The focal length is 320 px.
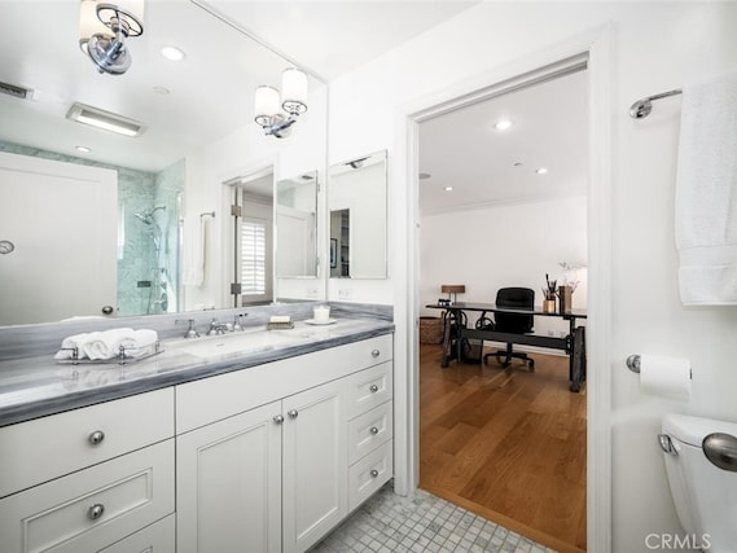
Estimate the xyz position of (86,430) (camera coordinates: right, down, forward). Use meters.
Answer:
(-0.65, 0.36, 0.75)

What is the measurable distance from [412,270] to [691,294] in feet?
3.56

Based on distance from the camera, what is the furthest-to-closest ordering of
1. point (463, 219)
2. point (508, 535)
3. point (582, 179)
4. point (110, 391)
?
point (463, 219), point (582, 179), point (508, 535), point (110, 391)

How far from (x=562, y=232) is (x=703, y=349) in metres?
4.53

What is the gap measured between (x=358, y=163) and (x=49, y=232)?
1429 mm

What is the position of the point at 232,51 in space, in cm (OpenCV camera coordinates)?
(-70, -116, 167)

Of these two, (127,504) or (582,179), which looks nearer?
(127,504)

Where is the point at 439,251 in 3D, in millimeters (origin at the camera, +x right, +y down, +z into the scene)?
(1406, -485, 6330)

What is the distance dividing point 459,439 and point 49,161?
8.68 feet

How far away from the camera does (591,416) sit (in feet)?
4.04

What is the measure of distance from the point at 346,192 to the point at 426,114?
25.4 inches

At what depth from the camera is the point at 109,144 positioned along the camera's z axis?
1.29m

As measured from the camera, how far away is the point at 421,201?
5.52 metres

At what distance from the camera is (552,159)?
3593mm

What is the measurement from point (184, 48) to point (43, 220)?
3.32 ft

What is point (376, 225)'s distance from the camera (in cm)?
190

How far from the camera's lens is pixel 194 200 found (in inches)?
61.8

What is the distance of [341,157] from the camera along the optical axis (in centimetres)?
205

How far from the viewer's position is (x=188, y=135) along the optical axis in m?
1.56

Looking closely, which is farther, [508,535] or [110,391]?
[508,535]

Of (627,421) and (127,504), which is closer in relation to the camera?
(127,504)

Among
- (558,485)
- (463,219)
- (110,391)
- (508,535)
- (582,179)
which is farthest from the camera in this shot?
(463,219)

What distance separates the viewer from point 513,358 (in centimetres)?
475
